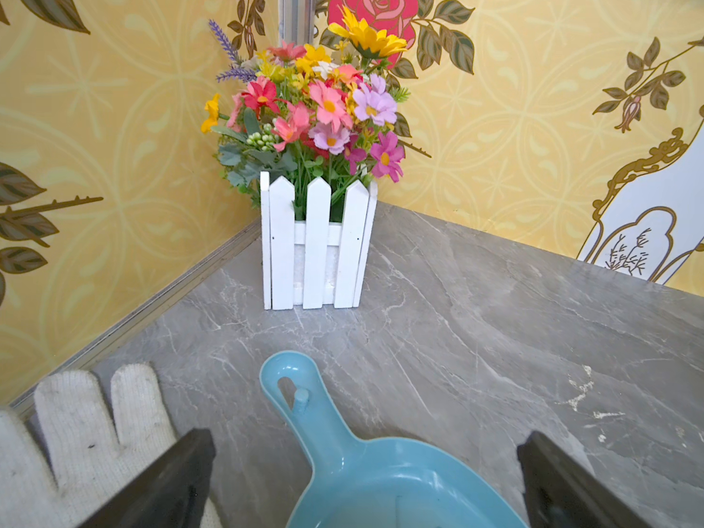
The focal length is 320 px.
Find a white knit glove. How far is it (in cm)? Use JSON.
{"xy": [87, 458], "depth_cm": 17.9}
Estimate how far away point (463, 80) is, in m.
0.43
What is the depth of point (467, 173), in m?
0.48
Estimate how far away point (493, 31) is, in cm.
39.6
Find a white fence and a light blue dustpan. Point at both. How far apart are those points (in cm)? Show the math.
White fence: pixel (315, 239), depth: about 26.3 cm
Light blue dustpan: pixel (393, 496), depth: about 18.6 cm
Difference in the image plane: about 15.7 cm
Depth difference = 26.3 - 18.6 = 7.7 cm
Distance = sqrt(difference in the image plane^2 + depth difference^2) = sqrt(15.7^2 + 7.7^2) = 17.5 cm
